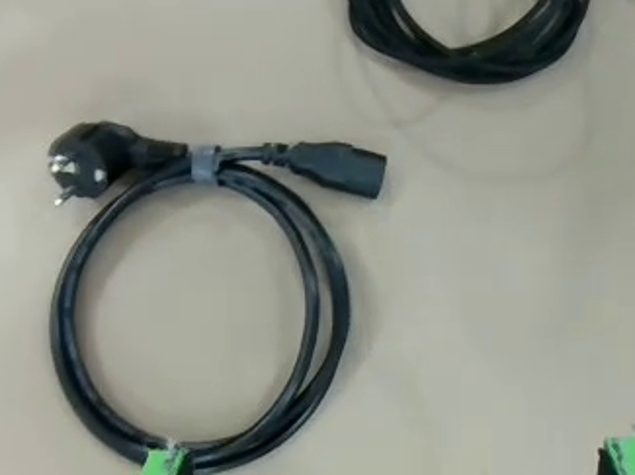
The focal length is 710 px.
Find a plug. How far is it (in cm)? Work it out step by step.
Position in the image: (344, 167)
Endpoints: (285, 150), (381, 179)
Apparent span = sqrt((381 - 285)**2 + (179 - 150)**2) = 100 px
Actual span ~ 4.9 cm
Depth = focal length * actual span / apparent span = 710 * 4.9 / 100 = 34.8 cm
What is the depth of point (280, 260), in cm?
34.8
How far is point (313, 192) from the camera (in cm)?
35.2
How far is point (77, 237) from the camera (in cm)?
34.3
